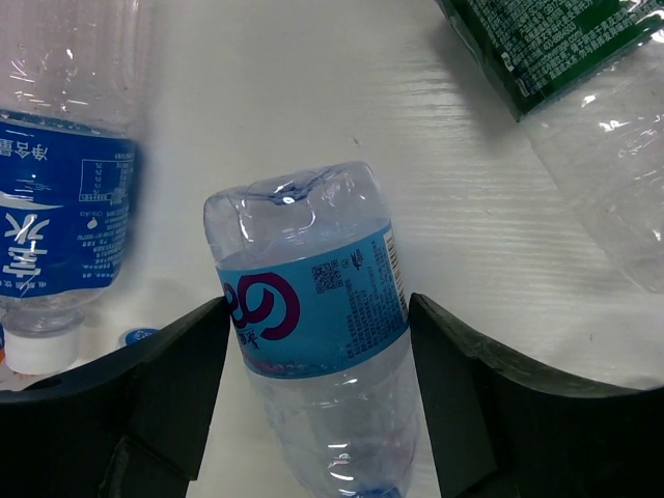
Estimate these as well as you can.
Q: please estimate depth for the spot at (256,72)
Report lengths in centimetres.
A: 18.2cm
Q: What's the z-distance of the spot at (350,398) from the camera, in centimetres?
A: 13.6cm
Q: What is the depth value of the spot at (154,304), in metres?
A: 0.211m
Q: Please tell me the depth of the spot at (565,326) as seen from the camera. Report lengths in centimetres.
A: 16.8cm
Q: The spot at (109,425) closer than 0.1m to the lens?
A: Yep
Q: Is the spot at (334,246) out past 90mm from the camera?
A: Yep
